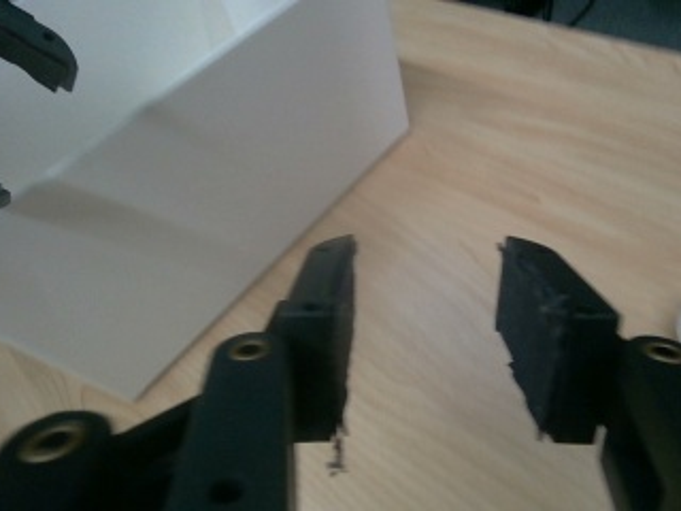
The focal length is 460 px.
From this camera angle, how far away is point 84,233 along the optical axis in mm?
224

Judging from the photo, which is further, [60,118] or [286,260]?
[60,118]

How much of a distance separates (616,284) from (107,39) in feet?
1.350

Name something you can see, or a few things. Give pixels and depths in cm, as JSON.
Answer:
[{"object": "box", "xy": [196, 192], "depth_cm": 25.6}]

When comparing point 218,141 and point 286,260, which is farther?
point 286,260

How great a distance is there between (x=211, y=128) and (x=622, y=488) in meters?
0.232

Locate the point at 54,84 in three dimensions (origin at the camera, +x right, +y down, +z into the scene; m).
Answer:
(-0.103, -0.062, 0.176)

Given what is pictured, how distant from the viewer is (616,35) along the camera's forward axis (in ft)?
4.231

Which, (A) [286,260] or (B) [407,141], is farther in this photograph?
(B) [407,141]

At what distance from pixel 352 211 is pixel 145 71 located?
22.7cm

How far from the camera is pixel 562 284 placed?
0.258 ft

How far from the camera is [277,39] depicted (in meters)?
0.245

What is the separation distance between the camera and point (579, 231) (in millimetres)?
282

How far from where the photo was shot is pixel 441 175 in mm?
338

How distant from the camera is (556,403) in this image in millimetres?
75

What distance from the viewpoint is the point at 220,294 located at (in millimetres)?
305

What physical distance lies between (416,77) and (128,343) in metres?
0.314

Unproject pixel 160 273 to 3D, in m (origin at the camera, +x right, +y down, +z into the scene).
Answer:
(-0.099, 0.010, 0.265)
